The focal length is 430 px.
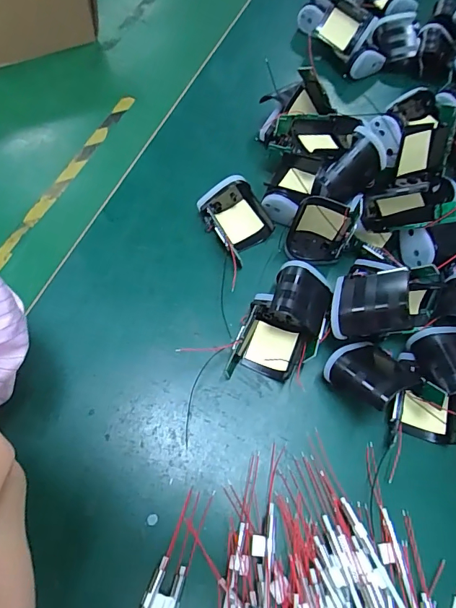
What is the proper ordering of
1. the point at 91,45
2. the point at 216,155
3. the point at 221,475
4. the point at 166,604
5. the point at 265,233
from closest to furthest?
1. the point at 166,604
2. the point at 221,475
3. the point at 265,233
4. the point at 216,155
5. the point at 91,45

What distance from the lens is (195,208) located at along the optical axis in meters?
0.287

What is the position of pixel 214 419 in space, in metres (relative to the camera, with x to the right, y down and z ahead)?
(-0.007, 0.062, 0.232)

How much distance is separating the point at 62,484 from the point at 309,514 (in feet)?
0.415

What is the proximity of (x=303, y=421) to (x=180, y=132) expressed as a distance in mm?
226

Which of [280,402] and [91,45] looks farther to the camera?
[91,45]

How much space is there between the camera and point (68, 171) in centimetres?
123.0

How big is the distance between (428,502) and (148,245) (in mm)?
218

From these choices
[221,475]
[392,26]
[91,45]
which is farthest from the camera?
[91,45]

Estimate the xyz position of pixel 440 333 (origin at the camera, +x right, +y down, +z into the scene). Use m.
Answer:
(0.118, 0.016, 0.238)

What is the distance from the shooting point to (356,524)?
208 millimetres

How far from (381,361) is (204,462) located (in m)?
0.110

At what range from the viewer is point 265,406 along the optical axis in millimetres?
239

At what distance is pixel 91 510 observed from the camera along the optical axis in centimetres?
21.4

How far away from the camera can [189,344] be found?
250 millimetres

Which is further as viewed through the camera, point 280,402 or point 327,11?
point 327,11

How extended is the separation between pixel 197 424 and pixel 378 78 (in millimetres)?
322

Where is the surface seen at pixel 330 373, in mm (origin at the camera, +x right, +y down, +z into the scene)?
(56, 38, 236)

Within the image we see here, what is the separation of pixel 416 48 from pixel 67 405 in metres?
0.383

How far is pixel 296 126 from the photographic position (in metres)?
0.284

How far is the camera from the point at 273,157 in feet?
0.983

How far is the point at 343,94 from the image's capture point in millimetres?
358

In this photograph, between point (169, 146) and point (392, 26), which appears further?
point (392, 26)
